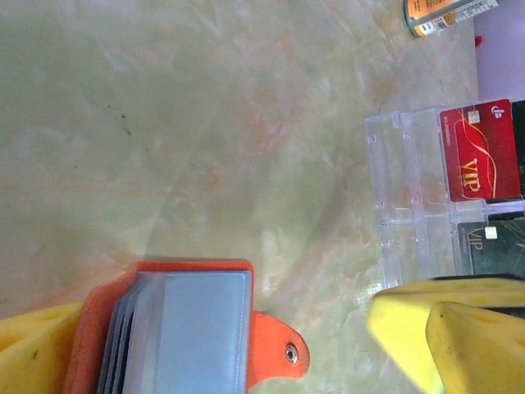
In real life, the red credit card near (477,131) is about 8 centimetres long.
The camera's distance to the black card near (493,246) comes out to 29 centimetres.
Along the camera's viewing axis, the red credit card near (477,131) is 29 centimetres out.
